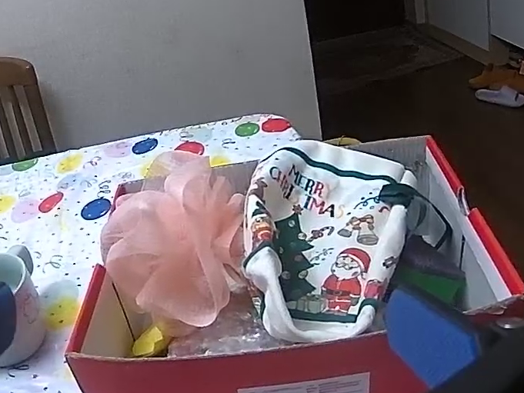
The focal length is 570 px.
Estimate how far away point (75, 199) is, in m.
0.68
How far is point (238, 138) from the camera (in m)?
0.74
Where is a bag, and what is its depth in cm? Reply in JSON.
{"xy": [325, 214], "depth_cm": 38.6}
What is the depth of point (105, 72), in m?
1.42
